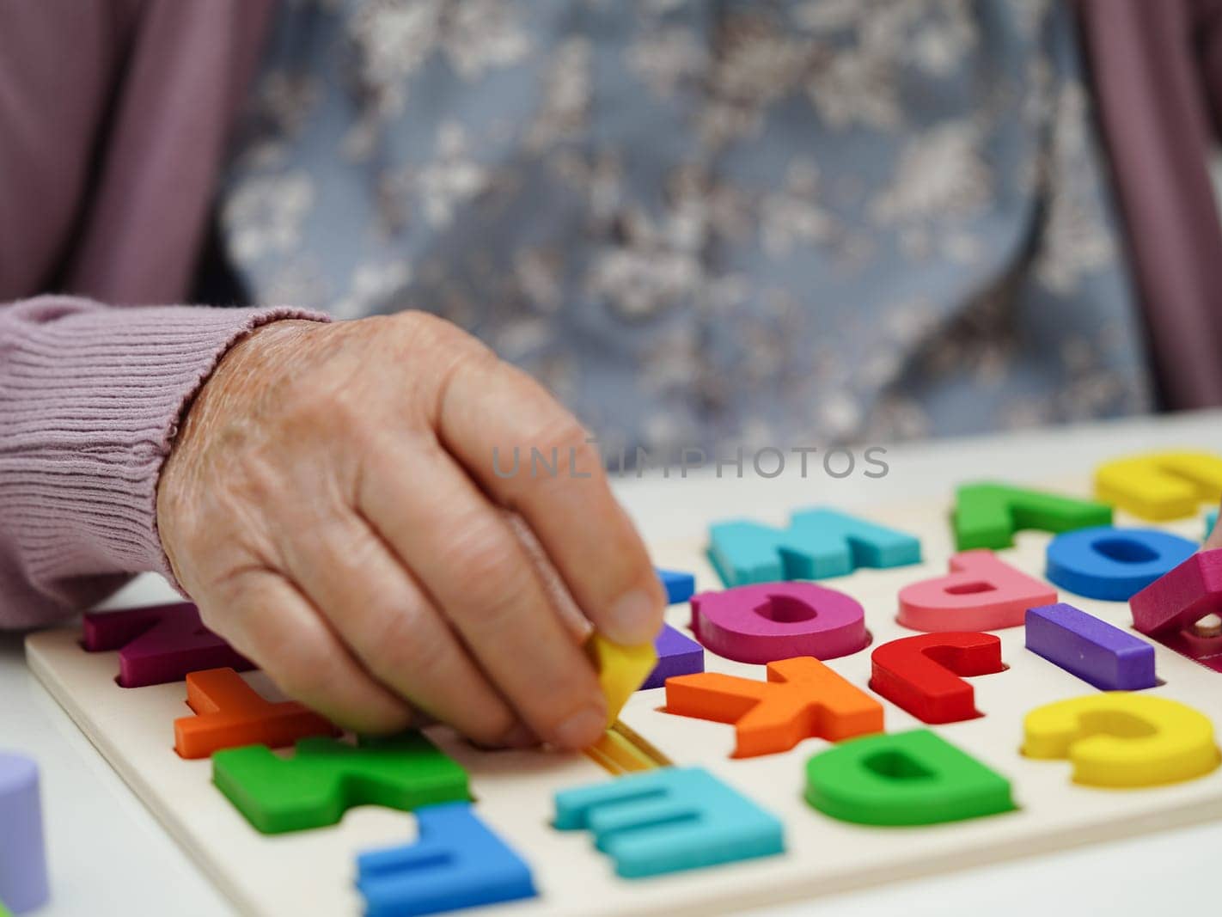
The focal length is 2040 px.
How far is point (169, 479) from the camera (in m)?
0.468
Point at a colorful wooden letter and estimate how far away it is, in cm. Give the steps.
Location: (334, 779)
Endpoints: (219, 786), (467, 773)
Span in pixels = sqrt((467 - 219)**2 + (786 - 773)**2) = 248 px
True span ~ 5.0 cm
Distance = focal length * true span / span in pixels = 2040 * 5.0 / 248 = 41.1 cm
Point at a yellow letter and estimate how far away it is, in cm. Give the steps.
Location: (1124, 738)
Endpoints: (1026, 730), (1217, 748)
Span in pixels = sqrt((1217 - 1026)**2 + (748 - 730)**2) = 192 px
True span ~ 3.9 cm
Distance = focal length * true span / span in pixels = 2040 * 3.9 / 192 = 41.4 cm
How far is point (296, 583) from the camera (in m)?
0.426
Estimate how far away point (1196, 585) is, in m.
0.472
